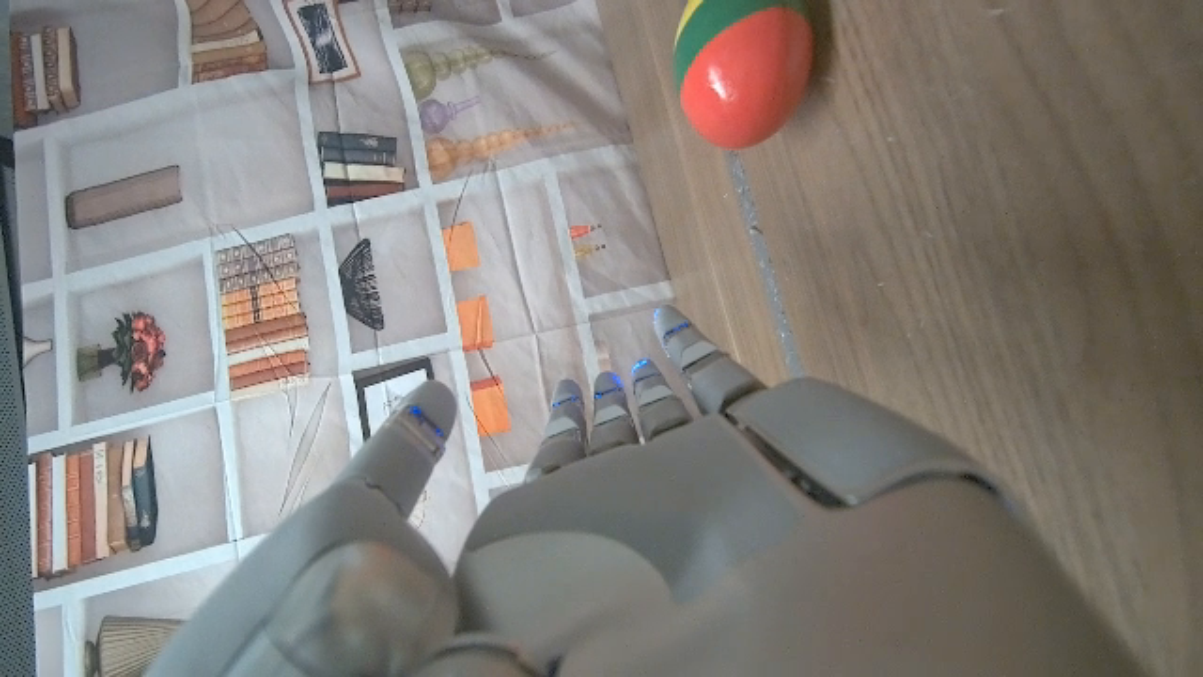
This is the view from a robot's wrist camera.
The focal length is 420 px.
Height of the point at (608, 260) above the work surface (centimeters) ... 7
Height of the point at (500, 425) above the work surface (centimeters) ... 24
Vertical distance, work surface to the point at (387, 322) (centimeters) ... 35
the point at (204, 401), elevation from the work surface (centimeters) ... 59
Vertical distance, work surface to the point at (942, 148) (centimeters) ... 0
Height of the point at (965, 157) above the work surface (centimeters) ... 0
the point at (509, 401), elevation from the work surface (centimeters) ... 23
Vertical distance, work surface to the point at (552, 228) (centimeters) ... 13
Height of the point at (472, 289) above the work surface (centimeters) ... 24
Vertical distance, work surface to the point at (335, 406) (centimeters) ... 43
